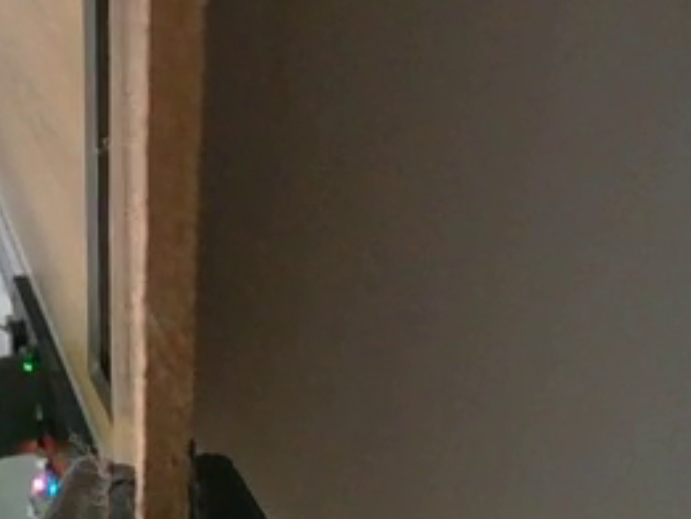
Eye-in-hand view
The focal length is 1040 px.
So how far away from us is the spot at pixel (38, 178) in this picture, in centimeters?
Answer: roughly 61.0 centimeters
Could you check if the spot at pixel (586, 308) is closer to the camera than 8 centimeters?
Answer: no
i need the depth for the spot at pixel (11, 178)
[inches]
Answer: roughly 27.5 inches
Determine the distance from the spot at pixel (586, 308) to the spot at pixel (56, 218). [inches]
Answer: roughly 17.7 inches
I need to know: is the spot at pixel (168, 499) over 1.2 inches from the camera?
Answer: yes
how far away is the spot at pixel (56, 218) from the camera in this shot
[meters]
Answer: roughly 0.571 meters
